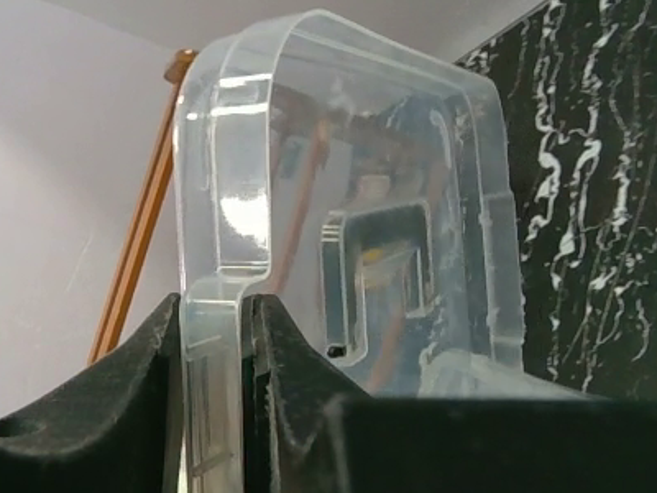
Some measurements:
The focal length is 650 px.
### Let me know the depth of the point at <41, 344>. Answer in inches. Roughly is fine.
Roughly 30 inches from the viewpoint.

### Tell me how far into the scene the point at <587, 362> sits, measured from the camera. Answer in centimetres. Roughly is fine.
The camera is 47 centimetres from the point at <587, 362>.

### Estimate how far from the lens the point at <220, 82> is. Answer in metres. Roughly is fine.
Roughly 0.13 metres.

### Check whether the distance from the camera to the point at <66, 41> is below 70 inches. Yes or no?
yes

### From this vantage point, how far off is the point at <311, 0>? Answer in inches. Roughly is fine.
Roughly 30 inches from the viewpoint.

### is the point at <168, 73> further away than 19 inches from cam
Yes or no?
yes

